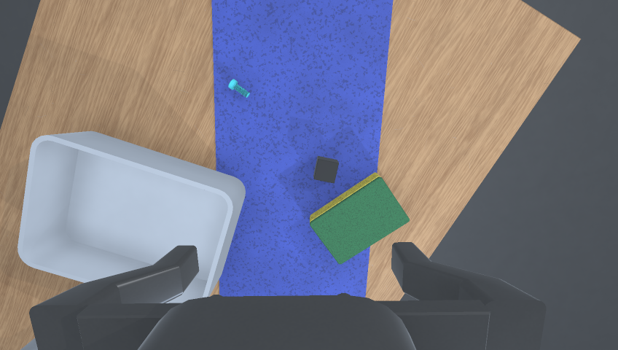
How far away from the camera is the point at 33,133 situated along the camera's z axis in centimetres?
39.1

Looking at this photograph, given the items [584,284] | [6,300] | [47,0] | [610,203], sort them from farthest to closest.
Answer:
1. [584,284]
2. [610,203]
3. [6,300]
4. [47,0]

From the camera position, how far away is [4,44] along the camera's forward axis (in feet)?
4.04

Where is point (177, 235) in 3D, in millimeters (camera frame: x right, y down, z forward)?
(-186, 85, 416)

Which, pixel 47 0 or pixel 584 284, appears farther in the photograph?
pixel 584 284

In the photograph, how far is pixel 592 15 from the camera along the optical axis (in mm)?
1185

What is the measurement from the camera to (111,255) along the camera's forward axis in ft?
1.36

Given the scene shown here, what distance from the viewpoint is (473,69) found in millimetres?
369

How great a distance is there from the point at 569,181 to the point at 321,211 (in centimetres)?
149.7

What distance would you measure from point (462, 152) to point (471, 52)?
0.12m

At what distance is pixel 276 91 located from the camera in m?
0.38

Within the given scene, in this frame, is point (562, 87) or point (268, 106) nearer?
point (268, 106)

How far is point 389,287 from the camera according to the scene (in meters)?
0.43

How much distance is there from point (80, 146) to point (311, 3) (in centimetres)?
31.3

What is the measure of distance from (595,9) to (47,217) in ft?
6.03

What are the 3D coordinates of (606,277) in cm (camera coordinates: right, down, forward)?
(145.4, 50.0, 143.2)

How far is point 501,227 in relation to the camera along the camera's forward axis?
1.38 m
